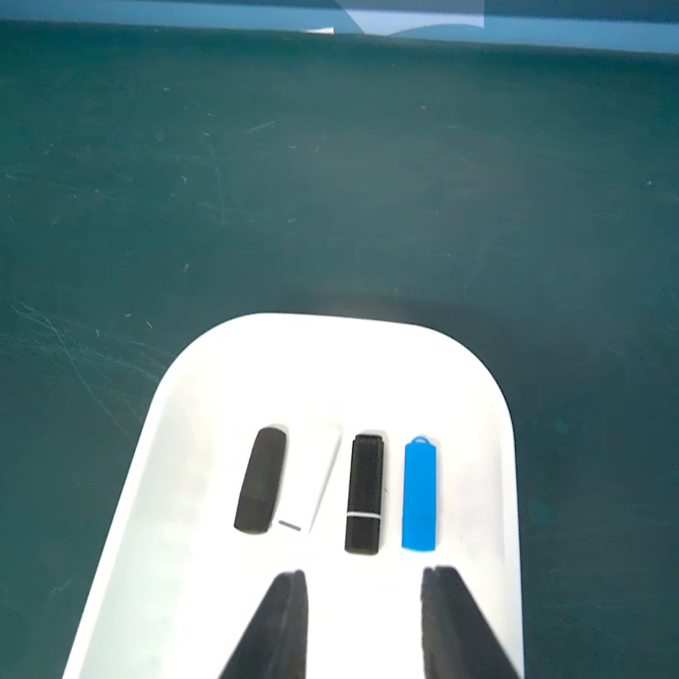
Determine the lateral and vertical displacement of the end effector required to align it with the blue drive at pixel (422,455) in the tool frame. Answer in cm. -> 3.8 cm right / 8.5 cm down
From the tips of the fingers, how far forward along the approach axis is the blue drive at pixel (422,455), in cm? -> ~15.0 cm
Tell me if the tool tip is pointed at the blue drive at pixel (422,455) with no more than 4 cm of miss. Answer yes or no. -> no
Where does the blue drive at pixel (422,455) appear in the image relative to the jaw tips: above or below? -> above
